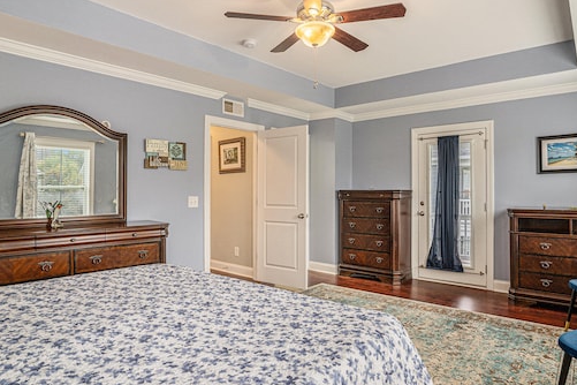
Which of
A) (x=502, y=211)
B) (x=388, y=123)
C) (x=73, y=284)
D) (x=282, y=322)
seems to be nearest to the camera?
(x=282, y=322)

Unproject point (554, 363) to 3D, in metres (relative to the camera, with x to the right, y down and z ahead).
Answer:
(1.78, 1.14, 2.52)

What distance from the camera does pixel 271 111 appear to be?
5.07 meters

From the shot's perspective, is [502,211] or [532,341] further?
[502,211]

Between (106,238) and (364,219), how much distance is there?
316cm

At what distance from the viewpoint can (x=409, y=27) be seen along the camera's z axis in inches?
126

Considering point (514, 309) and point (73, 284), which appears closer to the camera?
point (73, 284)

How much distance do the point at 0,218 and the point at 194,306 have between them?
224 centimetres

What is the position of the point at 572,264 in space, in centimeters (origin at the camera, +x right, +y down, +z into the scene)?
(275, 69, 362)

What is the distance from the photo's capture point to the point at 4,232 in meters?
2.88

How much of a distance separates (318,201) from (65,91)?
3.43 metres

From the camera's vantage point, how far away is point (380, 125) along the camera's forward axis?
5.42 meters

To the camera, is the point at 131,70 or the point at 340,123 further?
the point at 340,123

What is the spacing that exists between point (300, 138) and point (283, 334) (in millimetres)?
3548

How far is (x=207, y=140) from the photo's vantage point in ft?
14.3

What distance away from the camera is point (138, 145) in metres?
3.78

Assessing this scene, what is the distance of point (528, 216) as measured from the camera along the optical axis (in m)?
3.84

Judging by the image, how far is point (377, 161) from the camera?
5466mm

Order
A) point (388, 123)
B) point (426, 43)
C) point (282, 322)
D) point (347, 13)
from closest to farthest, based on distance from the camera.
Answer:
point (282, 322)
point (347, 13)
point (426, 43)
point (388, 123)

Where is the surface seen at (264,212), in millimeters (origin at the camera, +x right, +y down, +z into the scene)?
(-308, 260, 5028)

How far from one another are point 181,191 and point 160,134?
0.63 meters

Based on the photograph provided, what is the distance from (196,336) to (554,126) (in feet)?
14.5

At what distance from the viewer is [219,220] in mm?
5807
